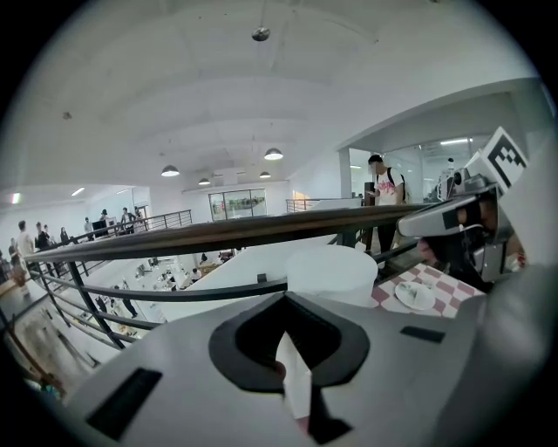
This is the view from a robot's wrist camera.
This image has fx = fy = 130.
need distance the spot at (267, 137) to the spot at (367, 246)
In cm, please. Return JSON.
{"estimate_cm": 446}
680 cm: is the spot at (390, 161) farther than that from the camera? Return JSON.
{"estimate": false}
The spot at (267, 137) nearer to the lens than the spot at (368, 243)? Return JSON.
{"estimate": false}
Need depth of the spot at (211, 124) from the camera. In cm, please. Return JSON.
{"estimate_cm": 294}
